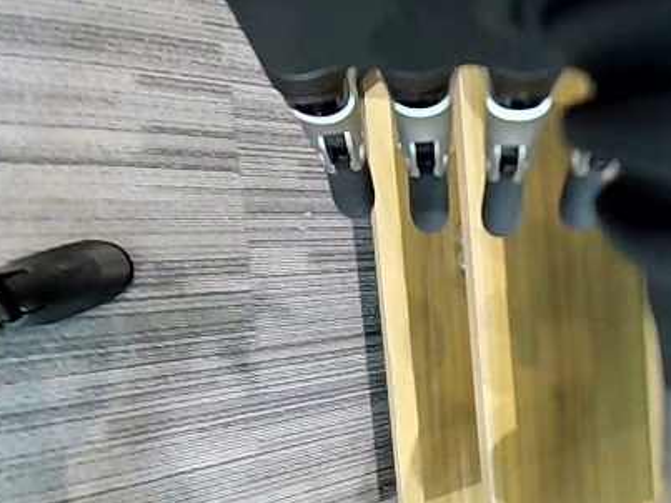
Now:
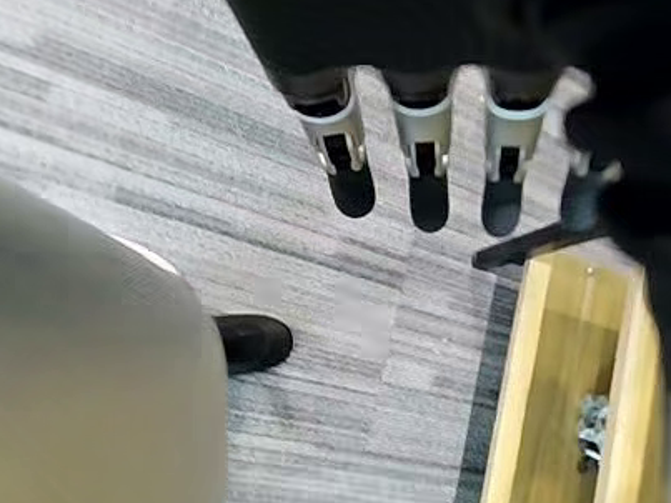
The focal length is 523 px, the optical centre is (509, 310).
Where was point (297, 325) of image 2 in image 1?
[130, 241]
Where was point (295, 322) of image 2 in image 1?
[127, 238]
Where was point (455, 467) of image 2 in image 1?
[358, 335]
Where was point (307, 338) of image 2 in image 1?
[148, 253]
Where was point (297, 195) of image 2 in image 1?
[71, 91]
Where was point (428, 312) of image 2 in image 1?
[279, 188]
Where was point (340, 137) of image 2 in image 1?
on the gripper
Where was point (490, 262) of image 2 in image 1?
hidden
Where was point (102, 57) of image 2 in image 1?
out of view
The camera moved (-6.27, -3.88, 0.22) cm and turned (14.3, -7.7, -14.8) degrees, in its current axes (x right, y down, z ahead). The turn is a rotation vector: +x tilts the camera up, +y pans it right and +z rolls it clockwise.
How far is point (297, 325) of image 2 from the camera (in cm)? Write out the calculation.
Same point in image 1: (130, 241)
Lens distortion: small
Corrected for the turn = (130, 241) rotated by (-14.3, 7.7, 14.8) degrees = (245, 294)
Shift in x = 245 - 297 = -52 px
Pixels from centre = 245 - 509 = -264 px
Depth = (focal length * move right - pixels from centre * move ahead) / shift = (523 * (-6.27) - (-264) * 0.22) / (-52) = (-3279.21 - (-58.08)) / (-52) = -3221.13 / (-52) = 61.9 cm
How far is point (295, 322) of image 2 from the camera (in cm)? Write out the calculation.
Same point in image 1: (127, 238)
Lens distortion: small
Corrected for the turn = (127, 238) rotated by (-14.3, 7.7, 14.8) degrees = (244, 291)
Shift in x = 244 - 295 = -51 px
Pixels from centre = 244 - 509 = -265 px
Depth = (focal length * move right - pixels from centre * move ahead) / shift = (523 * (-6.27) - (-265) * 0.22) / (-51) = (-3279.21 - (-58.3)) / (-51) = -3220.91 / (-51) = 63.2 cm
